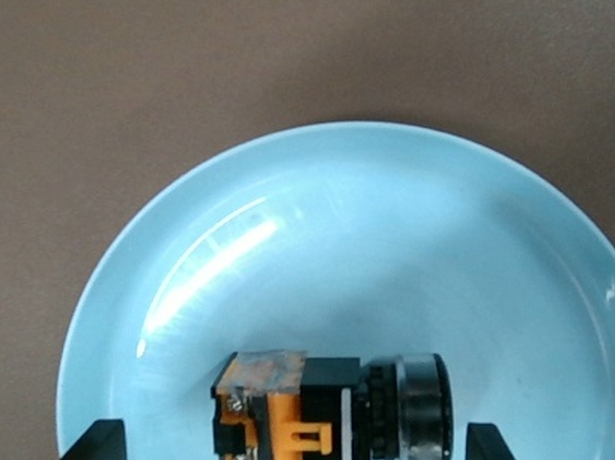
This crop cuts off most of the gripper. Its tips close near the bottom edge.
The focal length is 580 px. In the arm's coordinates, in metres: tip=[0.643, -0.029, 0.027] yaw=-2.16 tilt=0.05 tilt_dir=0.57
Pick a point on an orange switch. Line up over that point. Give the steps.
Orange switch: at (322, 430)
Where the gripper would land: (296, 455)
Offset right in the picture ≈ 0.008 m
Offset up in the picture ≈ 0.011 m
Picture right, in the arm's axes = (cos(yaw), sin(yaw)) = (cos(-2.16), sin(-2.16)) = (-0.556, -0.831)
Picture up, in the arm's axes = (-sin(yaw), cos(yaw)) = (0.831, -0.556)
Move = offset right · picture right + offset up · picture up = 0.008 · (-0.556, -0.831) + 0.011 · (0.831, -0.556) = (0.005, -0.013) m
Goal = tip + move = (0.643, -0.029) + (0.005, -0.013) = (0.648, -0.042) m
Length of the move = √(0.005² + (-0.013)²) = 0.014 m
Already lined up (within 0.02 m)? 0.014 < 0.02, so yes
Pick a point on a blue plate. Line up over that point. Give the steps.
Blue plate: at (569, 260)
Where the gripper would land: (296, 455)
Offset right in the picture ≈ 0.080 m
Offset up in the picture ≈ 0.053 m
Picture right, in the arm's axes = (cos(yaw), sin(yaw)) = (cos(-2.16), sin(-2.16)) = (-0.556, -0.831)
Picture up, in the arm's axes = (-sin(yaw), cos(yaw)) = (0.831, -0.556)
Move = offset right · picture right + offset up · picture up = 0.080 · (-0.556, -0.831) + 0.053 · (0.831, -0.556) = (0.000, -0.096) m
Goal = tip + move = (0.643, -0.029) + (0.000, -0.096) = (0.643, -0.125) m
Length of the move = √(0.000² + (-0.096)²) = 0.096 m
Already lined up (within 0.02 m)? 0.096 ≥ 0.02, so no
